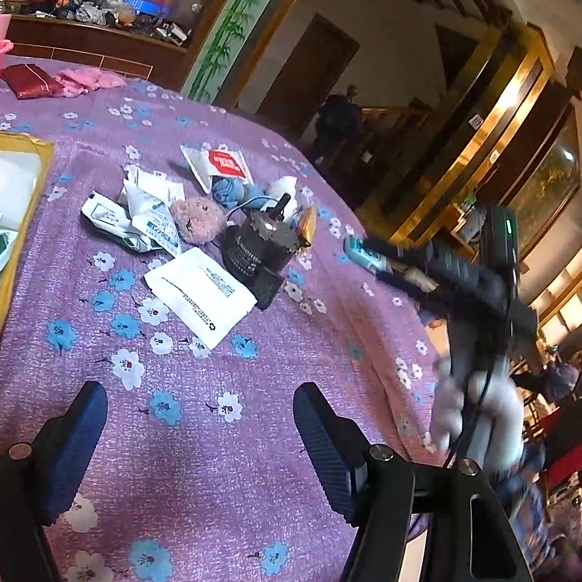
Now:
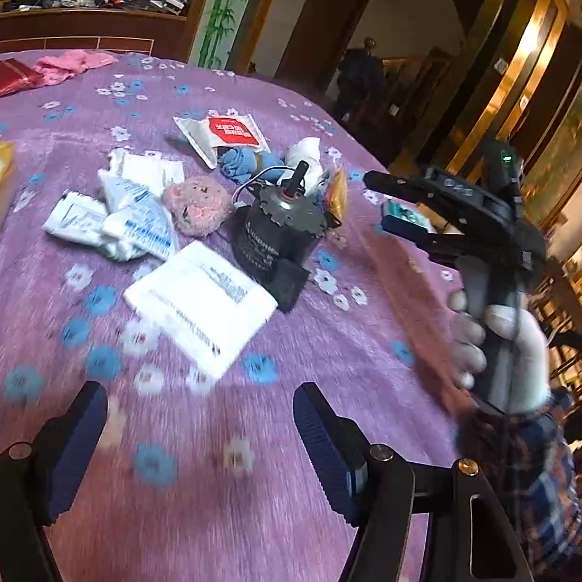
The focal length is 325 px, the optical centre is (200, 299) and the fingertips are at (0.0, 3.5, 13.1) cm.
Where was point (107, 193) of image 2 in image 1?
[129, 199]
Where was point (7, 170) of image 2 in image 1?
[50, 165]
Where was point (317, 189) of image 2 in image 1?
[292, 218]
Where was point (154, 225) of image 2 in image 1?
[167, 229]
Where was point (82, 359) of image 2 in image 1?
[109, 321]
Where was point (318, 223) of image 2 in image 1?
[293, 243]
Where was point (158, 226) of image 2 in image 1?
[170, 230]
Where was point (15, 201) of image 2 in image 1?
[47, 193]
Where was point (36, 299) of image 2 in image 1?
[72, 271]
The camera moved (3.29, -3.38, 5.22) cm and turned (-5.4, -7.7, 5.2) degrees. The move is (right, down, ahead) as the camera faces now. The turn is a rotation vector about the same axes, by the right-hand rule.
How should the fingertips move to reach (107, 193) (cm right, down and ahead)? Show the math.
Match in image 1: (129, 199)
Lens distortion: small
Without the rotation = (129, 199) rotated by (5.4, 7.7, -5.2) degrees = (162, 172)
Disparity in x = 162 - 107 = 55 px
Pixels from centre = 162 - 200 = -38 px
Depth = (focal length * move right - pixels from centre * move ahead) / disparity = (325 * 3.29 - (-38) * 5.22) / 55 = (1069.25 - (-198.36)) / 55 = 1267.61 / 55 = 23.0 cm
Right of the camera ~ -7.1 cm
Down from the camera ~ -8.1 cm
Offset = (right, down, depth) - fingertips = (-7.1, -8.1, 23.0) - (0.0, 3.5, 13.1) = (-7.1, -11.6, 9.9) cm
Between the fingers? no
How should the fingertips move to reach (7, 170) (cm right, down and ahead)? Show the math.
Match in image 1: (50, 165)
Lens distortion: too large to triangulate
Depth ~ 19.5 cm
Right of the camera ~ -14.2 cm
Down from the camera ~ -9.5 cm
Offset = (right, down, depth) - fingertips = (-14.2, -9.5, 19.5) - (0.0, 3.5, 13.1) = (-14.2, -13.0, 6.4) cm
Between the fingers? no
